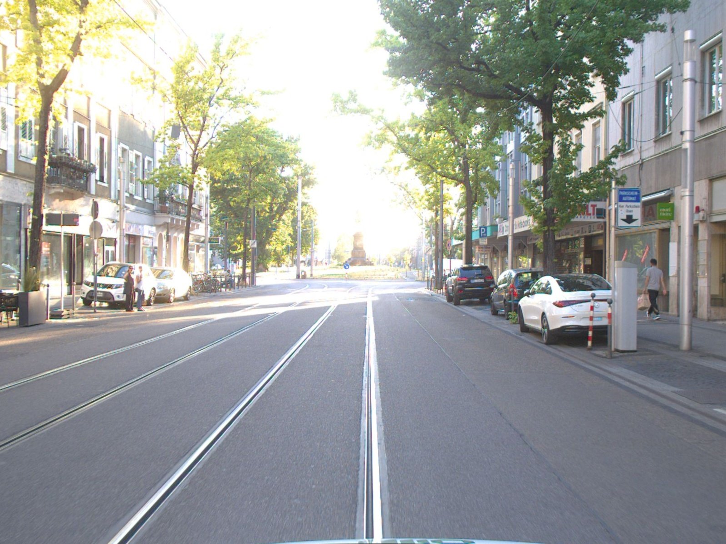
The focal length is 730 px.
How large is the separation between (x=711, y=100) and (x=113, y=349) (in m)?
17.3

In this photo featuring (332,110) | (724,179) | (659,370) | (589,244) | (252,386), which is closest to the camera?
(252,386)

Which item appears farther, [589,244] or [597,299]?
[589,244]

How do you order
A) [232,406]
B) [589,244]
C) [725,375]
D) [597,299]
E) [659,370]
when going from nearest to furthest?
[232,406] < [725,375] < [659,370] < [597,299] < [589,244]

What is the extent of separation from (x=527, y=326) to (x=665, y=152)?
8.43 meters

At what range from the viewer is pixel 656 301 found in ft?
69.0

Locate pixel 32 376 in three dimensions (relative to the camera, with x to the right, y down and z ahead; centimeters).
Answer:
(-461, 138, 1034)

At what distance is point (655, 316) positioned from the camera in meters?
21.2

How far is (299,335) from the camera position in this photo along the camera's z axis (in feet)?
55.0

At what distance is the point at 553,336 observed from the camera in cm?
1608

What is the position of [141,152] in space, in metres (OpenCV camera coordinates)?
(-13.24, -6.83, 44.10)

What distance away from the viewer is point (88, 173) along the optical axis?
33654mm

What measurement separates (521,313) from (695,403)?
10.5 meters

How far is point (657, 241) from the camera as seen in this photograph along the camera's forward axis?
23756mm

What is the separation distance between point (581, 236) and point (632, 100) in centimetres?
724

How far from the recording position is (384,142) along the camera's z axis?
37.7m

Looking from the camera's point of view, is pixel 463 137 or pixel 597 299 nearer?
pixel 597 299

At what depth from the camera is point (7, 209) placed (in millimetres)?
28636

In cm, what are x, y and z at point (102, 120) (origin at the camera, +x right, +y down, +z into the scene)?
(-1338, -744, 3793)

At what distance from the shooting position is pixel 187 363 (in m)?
11.7

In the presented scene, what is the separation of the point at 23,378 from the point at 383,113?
30292mm

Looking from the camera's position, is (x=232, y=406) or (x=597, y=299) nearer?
(x=232, y=406)

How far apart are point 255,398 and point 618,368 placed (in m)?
6.49
